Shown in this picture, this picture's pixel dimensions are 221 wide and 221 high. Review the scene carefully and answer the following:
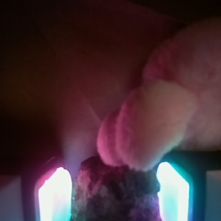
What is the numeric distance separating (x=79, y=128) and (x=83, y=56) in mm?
32

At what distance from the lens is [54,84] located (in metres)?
0.066

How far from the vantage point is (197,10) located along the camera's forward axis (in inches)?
2.54

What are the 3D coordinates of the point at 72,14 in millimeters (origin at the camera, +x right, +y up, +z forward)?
(-16, 40, 62)

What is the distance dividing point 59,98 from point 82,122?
0.015 m

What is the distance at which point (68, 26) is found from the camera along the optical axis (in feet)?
0.207

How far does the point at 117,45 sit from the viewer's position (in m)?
0.066

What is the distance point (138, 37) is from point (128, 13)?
0.036 feet

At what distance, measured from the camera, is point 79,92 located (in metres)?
0.068

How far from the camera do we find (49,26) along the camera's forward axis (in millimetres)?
63

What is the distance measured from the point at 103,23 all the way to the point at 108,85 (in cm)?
2.6

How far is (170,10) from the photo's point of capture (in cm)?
6.4

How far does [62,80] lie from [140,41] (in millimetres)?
38

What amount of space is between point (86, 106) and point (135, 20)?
4.3cm

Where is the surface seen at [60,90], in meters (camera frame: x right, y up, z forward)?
(-0.022, 0.009, 0.067)

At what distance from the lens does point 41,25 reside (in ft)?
0.205

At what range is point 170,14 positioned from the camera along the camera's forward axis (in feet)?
0.212

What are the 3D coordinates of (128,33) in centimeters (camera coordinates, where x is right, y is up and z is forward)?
(0.8, 3.3, 6.5)
